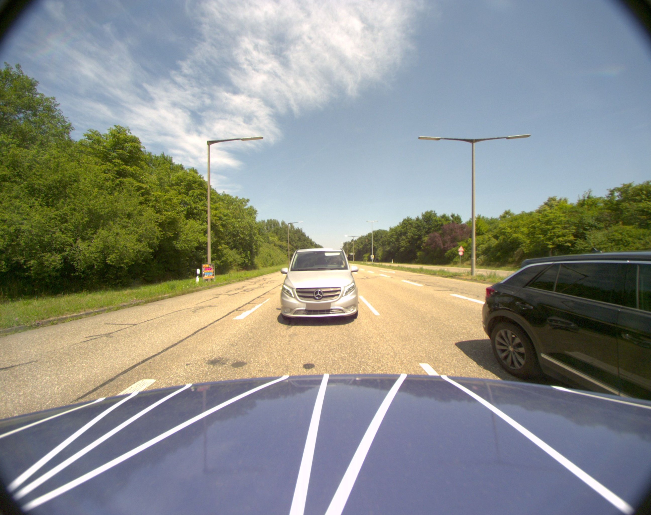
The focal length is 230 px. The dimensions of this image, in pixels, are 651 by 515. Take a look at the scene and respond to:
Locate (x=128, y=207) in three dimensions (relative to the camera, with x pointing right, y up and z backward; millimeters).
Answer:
(-10099, 2672, -11655)

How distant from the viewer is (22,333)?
5.25 metres

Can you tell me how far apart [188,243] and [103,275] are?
15.6ft

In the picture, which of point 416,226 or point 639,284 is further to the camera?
point 416,226

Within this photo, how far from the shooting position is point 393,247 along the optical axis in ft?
249

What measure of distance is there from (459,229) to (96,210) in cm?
4871

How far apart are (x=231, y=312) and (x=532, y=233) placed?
36.9m

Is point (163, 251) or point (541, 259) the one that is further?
point (541, 259)

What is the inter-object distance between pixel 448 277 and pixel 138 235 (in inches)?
727

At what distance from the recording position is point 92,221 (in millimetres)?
9997

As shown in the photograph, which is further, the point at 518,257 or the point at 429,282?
the point at 518,257

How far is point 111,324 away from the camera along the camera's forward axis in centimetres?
625

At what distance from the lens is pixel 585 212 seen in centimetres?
2363

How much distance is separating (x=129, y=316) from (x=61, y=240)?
16.3ft

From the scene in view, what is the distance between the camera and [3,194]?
8.41 metres

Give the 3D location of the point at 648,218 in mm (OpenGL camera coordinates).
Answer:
(27366, 3490, -19451)

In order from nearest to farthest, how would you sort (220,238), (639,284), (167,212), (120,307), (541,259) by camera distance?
(639,284) → (120,307) → (167,212) → (220,238) → (541,259)

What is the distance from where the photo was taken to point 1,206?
850cm

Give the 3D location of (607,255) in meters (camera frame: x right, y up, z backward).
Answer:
(24.09, 0.37, -19.61)

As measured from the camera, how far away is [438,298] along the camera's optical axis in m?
8.93

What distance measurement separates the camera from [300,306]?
4978mm

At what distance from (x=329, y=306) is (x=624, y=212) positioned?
32.2 m

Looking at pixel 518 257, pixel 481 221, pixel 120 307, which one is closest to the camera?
pixel 120 307
